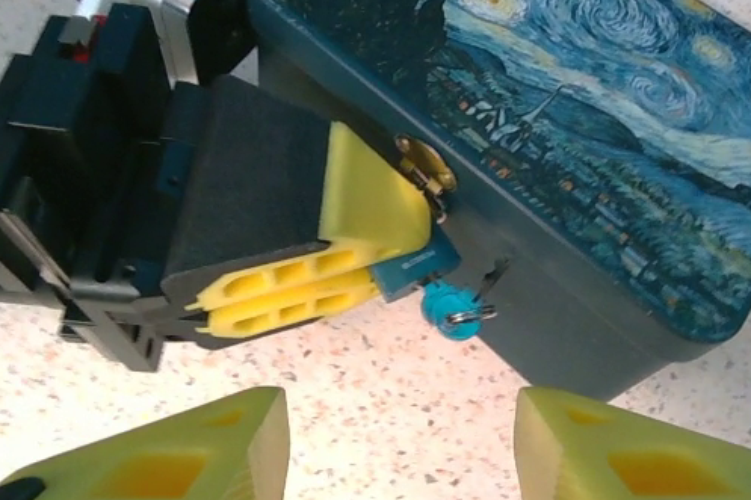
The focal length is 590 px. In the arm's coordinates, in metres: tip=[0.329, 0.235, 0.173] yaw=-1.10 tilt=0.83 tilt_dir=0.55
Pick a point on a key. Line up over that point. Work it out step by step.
Key: at (451, 308)
Going straight down, the gripper lands at: (431, 421)
Error right in the image ≈ 0.009 m
Error up in the image ≈ 0.028 m
Image right, in the arm's axes = (cos(yaw), sin(yaw)) = (cos(-1.10), sin(-1.10)) = (0.454, -0.891)
Image up, in the arm's axes = (-sin(yaw), cos(yaw)) = (0.891, 0.454)
Move = error right × image right + error up × image up = 0.009 × (0.454, -0.891) + 0.028 × (0.891, 0.454) = (0.029, 0.005) m
New position = tip + move = (0.329, 0.235) + (0.029, 0.005) = (0.358, 0.240) m
Length of the move = √(0.029² + 0.005²) = 0.029 m
Lined up before the move (within 0.02 m)? 0.029 ≥ 0.02, so no
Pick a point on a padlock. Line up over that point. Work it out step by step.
Padlock: at (410, 266)
Going straight down, the gripper lands at: (431, 421)
Error right in the image ≈ -0.002 m
Error up in the image ≈ 0.040 m
Image right, in the arm's axes = (cos(yaw), sin(yaw)) = (cos(-1.10), sin(-1.10)) = (0.454, -0.891)
Image up, in the arm's axes = (-sin(yaw), cos(yaw)) = (0.891, 0.454)
Move = error right × image right + error up × image up = -0.002 × (0.454, -0.891) + 0.040 × (0.891, 0.454) = (0.035, 0.020) m
New position = tip + move = (0.329, 0.235) + (0.035, 0.020) = (0.364, 0.255) m
Length of the move = √(0.035² + 0.020²) = 0.040 m
Lined up before the move (within 0.02 m)? 0.040 ≥ 0.02, so no
